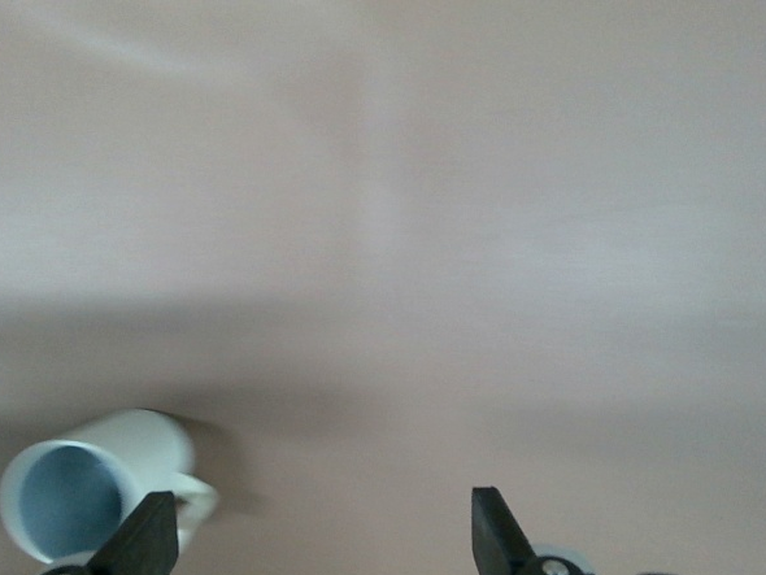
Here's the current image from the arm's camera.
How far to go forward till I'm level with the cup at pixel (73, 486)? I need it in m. 0.172 meters more.
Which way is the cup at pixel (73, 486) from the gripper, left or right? Going by the photo, left.
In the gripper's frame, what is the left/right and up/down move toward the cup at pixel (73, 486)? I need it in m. The gripper should go 0.185 meters to the left and 0.079 meters down.
